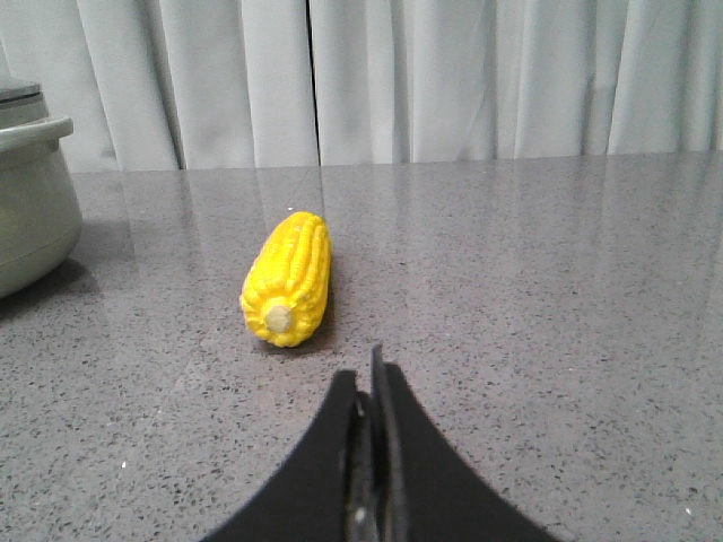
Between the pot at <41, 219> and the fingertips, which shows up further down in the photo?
the fingertips

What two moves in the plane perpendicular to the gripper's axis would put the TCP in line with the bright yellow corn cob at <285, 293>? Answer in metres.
0.044 metres to the left; 0.055 metres down

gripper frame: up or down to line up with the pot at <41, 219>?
down

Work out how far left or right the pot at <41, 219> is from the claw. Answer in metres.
0.228 metres to the left

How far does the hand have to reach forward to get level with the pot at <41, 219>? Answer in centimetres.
28.0 centimetres

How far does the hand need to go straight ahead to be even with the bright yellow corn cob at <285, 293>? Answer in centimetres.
18.2 centimetres

